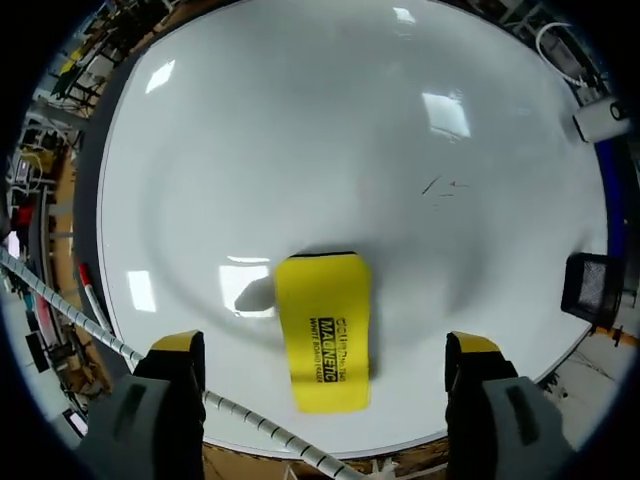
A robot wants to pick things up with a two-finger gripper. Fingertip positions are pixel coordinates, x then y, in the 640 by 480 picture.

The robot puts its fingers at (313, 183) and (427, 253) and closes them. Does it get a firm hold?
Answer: No

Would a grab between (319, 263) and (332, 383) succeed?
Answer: No

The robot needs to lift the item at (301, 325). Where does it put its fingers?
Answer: [[274, 337], [381, 331]]

